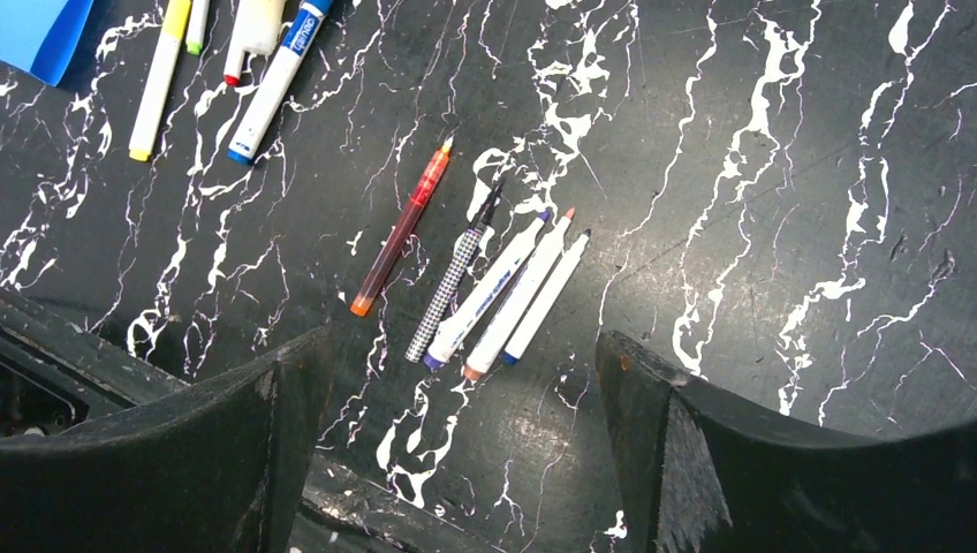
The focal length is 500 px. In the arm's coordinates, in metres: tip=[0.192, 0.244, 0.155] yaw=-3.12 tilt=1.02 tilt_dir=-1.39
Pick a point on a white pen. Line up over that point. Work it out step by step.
White pen: pixel (554, 285)
Where the gripper would land: (536, 343)
Error right in the image: about 0.012 m
Error up in the image: about 0.032 m
Image right, in the arm's axes = (cos(yaw), sin(yaw)) = (cos(-3.12), sin(-3.12)) = (-1.000, -0.022)
Image up, in the arm's axes = (-sin(yaw), cos(yaw)) = (0.022, -1.000)
Move = error right * image right + error up * image up = 0.012 * (-1.000, -0.022) + 0.032 * (0.022, -1.000) = (-0.011, -0.032) m
Goal = tip + move = (0.192, 0.244) + (-0.011, -0.032) = (0.181, 0.212) m
Length of the move = sqrt((-0.011)^2 + (-0.032)^2) = 0.034 m
Lined up to begin with (within 0.02 m)? 0.034 >= 0.02, so no
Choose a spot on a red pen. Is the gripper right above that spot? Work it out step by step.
Red pen: pixel (411, 212)
Where the gripper would land: (536, 343)
Error right in the image: about -0.071 m
Error up in the image: about 0.079 m
Image right, in the arm's axes = (cos(yaw), sin(yaw)) = (cos(-3.12), sin(-3.12)) = (-1.000, -0.022)
Image up, in the arm's axes = (-sin(yaw), cos(yaw)) = (0.022, -1.000)
Move = error right * image right + error up * image up = -0.071 * (-1.000, -0.022) + 0.079 * (0.022, -1.000) = (0.073, -0.077) m
Goal = tip + move = (0.192, 0.244) + (0.073, -0.077) = (0.265, 0.167) m
Length of the move = sqrt(0.073^2 + (-0.077)^2) = 0.106 m
Lined up (within 0.02 m)? 0.106 >= 0.02, so no
